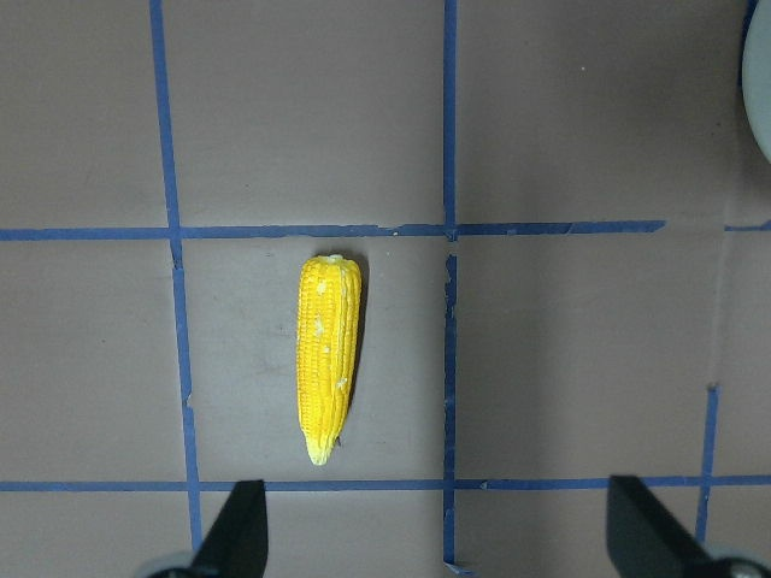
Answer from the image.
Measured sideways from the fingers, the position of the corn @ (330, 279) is 60mm left.
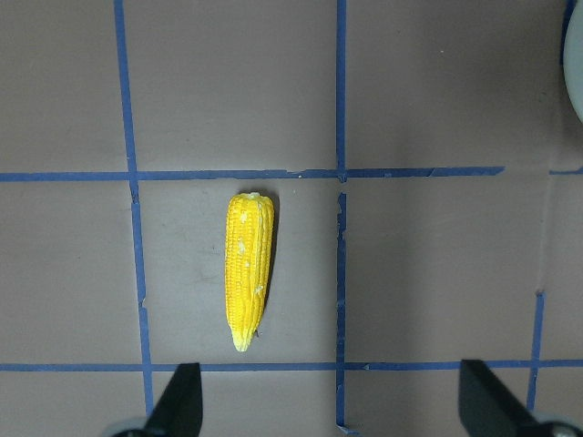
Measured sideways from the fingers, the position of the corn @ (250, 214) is 60mm left.
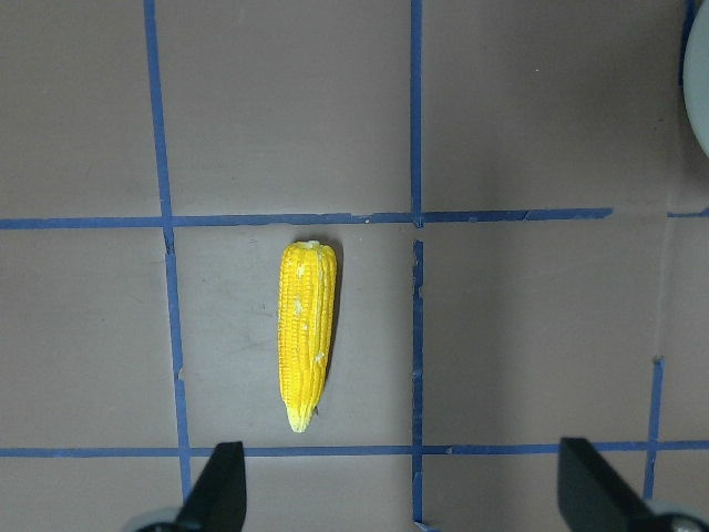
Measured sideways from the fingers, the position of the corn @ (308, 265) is 57mm left.
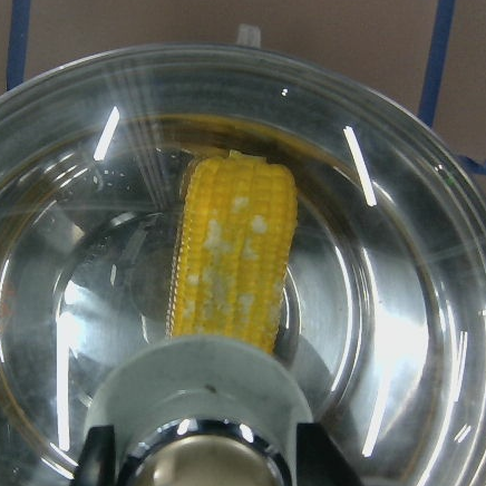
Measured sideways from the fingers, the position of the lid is 85mm left.
